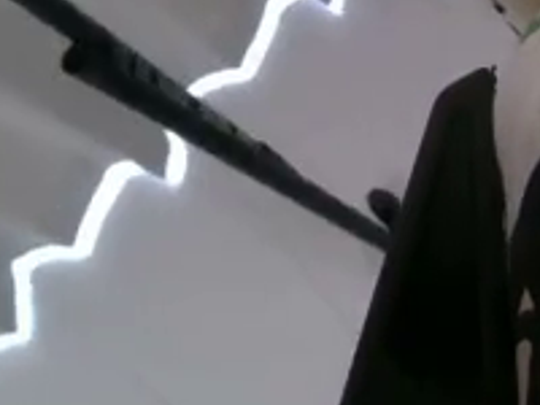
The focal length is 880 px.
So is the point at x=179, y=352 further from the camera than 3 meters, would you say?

Nope.

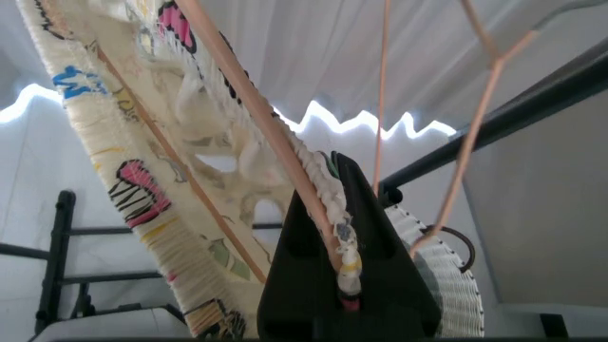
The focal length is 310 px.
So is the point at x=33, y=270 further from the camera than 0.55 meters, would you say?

Yep.

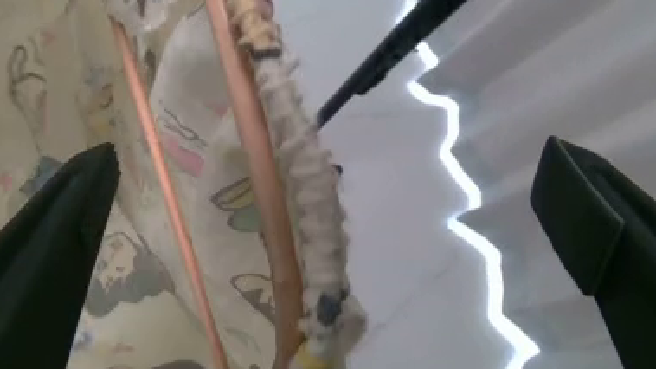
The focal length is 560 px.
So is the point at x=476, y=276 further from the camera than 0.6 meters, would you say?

Yep.

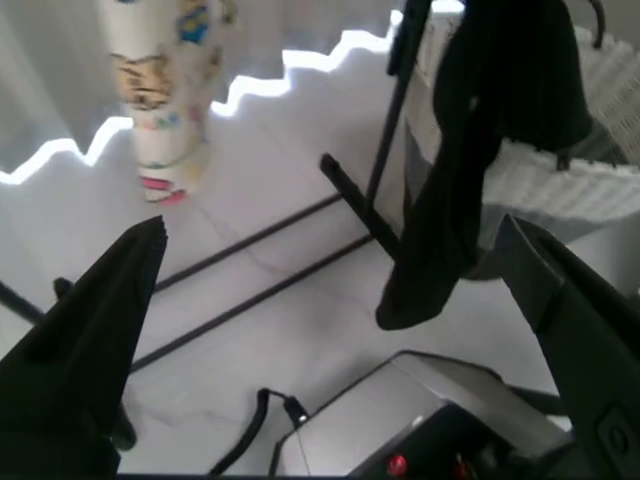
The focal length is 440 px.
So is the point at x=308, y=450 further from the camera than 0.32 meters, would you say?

Yep.

